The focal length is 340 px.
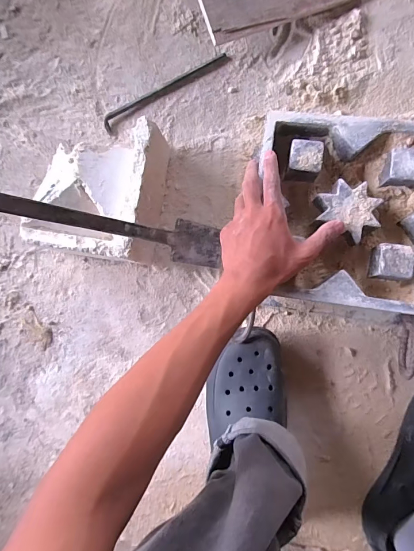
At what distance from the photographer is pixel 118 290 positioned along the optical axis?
56.2cm

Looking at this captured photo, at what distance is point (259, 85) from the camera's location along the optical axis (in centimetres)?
55.7

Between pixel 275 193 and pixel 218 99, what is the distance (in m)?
0.270

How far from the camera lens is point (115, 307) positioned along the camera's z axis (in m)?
0.561

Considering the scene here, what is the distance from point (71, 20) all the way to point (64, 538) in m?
0.738

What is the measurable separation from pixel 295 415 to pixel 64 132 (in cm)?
60.9

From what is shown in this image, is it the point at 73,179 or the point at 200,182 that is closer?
the point at 73,179

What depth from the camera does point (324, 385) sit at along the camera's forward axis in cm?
52.6

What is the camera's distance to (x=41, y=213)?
0.381 meters

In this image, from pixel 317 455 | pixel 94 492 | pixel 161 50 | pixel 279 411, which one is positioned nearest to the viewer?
pixel 94 492

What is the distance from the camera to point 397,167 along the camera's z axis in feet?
1.318

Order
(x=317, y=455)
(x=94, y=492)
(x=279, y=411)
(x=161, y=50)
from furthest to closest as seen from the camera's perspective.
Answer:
1. (x=161, y=50)
2. (x=317, y=455)
3. (x=279, y=411)
4. (x=94, y=492)

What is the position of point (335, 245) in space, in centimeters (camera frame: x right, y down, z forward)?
(16.7, -3.9, 44.2)

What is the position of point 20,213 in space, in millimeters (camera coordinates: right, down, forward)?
(-203, -68, 371)

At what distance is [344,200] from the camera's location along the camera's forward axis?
1.339ft

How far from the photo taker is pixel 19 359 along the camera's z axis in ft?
1.919

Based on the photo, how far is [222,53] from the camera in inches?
22.13

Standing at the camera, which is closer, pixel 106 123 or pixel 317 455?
pixel 317 455

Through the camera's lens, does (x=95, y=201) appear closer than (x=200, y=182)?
Yes

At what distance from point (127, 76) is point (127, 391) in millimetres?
538

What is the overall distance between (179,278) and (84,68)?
404 mm

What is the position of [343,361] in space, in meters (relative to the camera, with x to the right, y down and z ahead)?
(0.210, 0.132, 0.524)

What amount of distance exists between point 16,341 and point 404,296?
1.993ft
